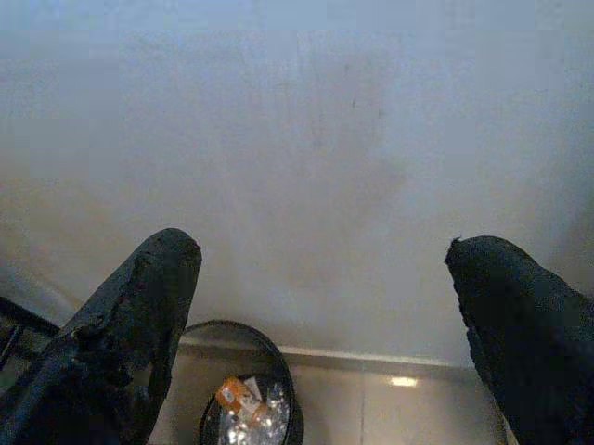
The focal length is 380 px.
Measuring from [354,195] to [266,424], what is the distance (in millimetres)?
594

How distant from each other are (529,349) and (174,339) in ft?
0.23

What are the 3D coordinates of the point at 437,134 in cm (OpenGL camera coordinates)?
(10.3, 6.1, -27.5)

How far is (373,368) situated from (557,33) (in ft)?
2.38

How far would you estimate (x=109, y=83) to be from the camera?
27.7 cm

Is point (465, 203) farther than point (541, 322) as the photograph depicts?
Yes

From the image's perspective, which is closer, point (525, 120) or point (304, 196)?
point (525, 120)

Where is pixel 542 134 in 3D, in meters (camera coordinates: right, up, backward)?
(0.171, 0.058, -0.261)

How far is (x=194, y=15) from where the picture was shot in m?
0.23

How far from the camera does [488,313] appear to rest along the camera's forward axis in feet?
0.27

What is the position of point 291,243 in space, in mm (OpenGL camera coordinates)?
(-6, -28, -423)

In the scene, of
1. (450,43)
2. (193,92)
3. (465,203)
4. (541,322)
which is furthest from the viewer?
(465,203)

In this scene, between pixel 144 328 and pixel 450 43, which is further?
pixel 450 43

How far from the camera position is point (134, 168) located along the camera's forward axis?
354 mm

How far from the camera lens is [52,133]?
331 millimetres

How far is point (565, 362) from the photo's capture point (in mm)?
60

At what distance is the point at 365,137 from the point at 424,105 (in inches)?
1.93

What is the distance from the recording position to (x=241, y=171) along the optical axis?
0.34 metres

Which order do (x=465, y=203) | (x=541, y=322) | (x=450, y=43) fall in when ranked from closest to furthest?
(x=541, y=322) → (x=450, y=43) → (x=465, y=203)

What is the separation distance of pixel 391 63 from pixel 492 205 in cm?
16.6

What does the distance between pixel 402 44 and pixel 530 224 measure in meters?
0.22

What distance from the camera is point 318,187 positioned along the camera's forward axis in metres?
0.34

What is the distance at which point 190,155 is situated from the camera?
330 mm
